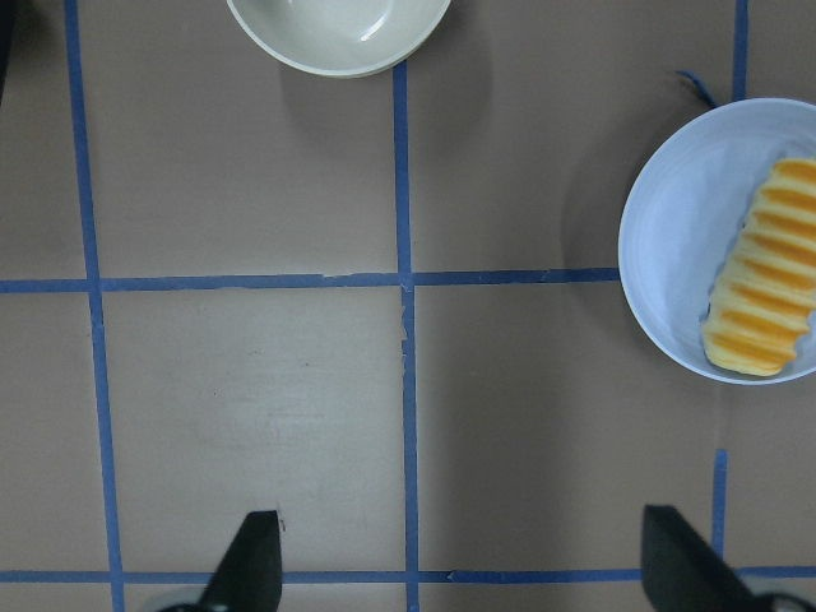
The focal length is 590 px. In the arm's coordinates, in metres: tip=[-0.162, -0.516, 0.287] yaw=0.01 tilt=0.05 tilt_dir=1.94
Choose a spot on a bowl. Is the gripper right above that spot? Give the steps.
Bowl: at (344, 38)
Where the gripper would land: (437, 356)
Gap right in the picture: about -0.063 m
Gap up in the picture: about 0.232 m
Picture right, in the arm's axes = (cos(yaw), sin(yaw)) = (cos(0.01), sin(0.01)) = (1.000, 0.010)
Picture up, in the arm's axes = (-sin(yaw), cos(yaw)) = (-0.010, 1.000)
Move = gap right * picture right + gap up * picture up = -0.063 * (1.000, 0.010) + 0.232 * (-0.010, 1.000) = (-0.065, 0.231) m
Target = tip + move = (-0.162, -0.516) + (-0.065, 0.231) = (-0.227, -0.285) m
Distance to move = sqrt((-0.065)^2 + 0.231^2) = 0.240 m
Lined up (within 0.02 m)? 0.240 >= 0.02, so no
